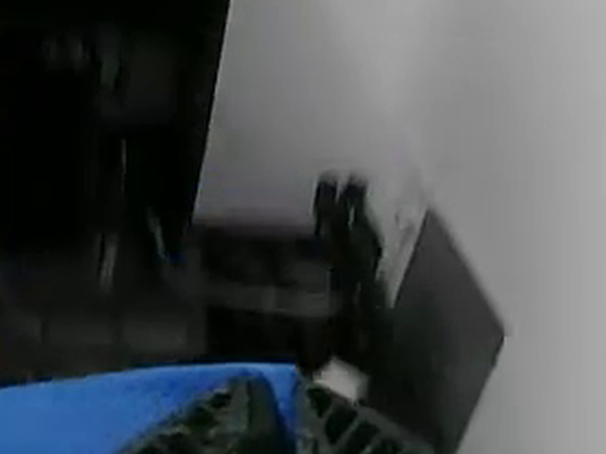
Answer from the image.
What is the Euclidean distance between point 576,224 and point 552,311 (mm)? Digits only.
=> 78
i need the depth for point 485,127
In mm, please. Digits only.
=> 903
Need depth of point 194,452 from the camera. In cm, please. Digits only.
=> 11.1
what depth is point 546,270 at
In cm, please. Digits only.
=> 78.6
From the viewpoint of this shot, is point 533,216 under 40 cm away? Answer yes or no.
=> no
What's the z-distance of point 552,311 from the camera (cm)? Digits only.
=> 77.7
